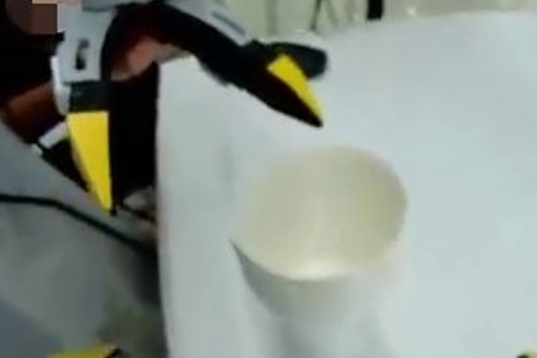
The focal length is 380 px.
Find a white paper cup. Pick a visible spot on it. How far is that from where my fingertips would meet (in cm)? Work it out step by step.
Where the fingertips would meet: pixel (346, 346), depth: about 12.8 cm
White paper cup: pixel (317, 230), depth: about 16.4 cm
Forward = object depth - fingertip depth = 16.4 - 12.8 = 3.6 cm
Right of the fingertips: about -1.0 cm
Down from the fingertips: about -3.8 cm
Total distance = sqrt(forward^2 + right^2 + down^2) = sqrt(3.6^2 + (-1.0)^2 + (-3.8)^2) = 5.3 cm
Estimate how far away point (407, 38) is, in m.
0.517
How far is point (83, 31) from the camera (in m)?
0.167
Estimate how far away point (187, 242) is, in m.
0.276
